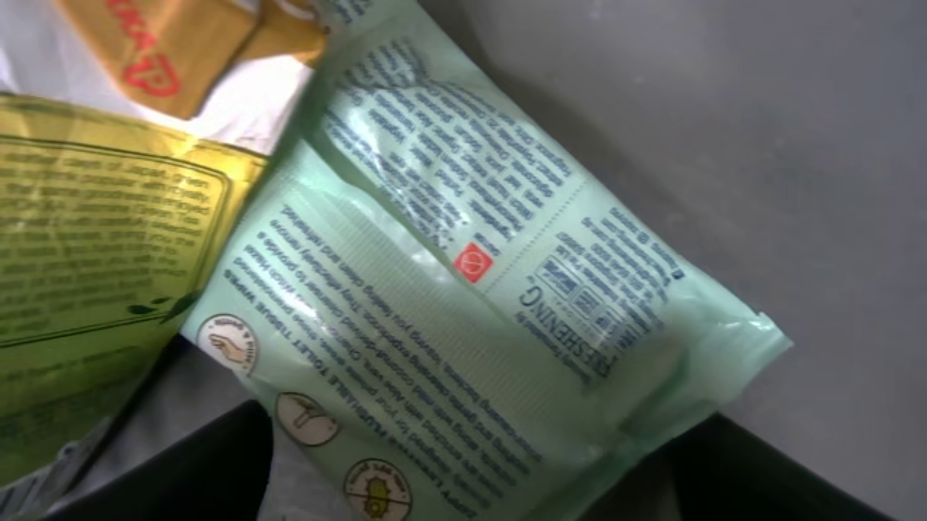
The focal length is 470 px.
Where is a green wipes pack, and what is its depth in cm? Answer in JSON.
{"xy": [477, 317], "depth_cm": 8.1}
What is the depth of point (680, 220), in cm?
9.7
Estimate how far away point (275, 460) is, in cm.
10.8
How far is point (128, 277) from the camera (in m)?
0.070
